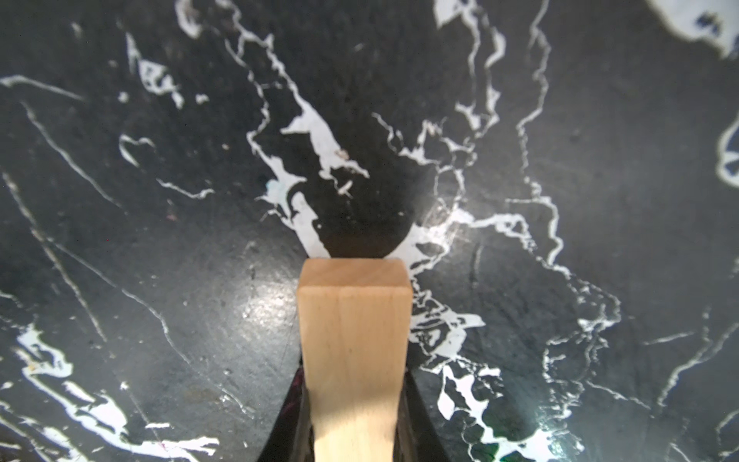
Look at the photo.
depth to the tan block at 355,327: 6.6 cm
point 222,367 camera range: 8.5 cm
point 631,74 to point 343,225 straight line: 6.8 cm
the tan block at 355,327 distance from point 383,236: 2.3 cm
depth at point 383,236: 6.6 cm
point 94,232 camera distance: 6.5 cm
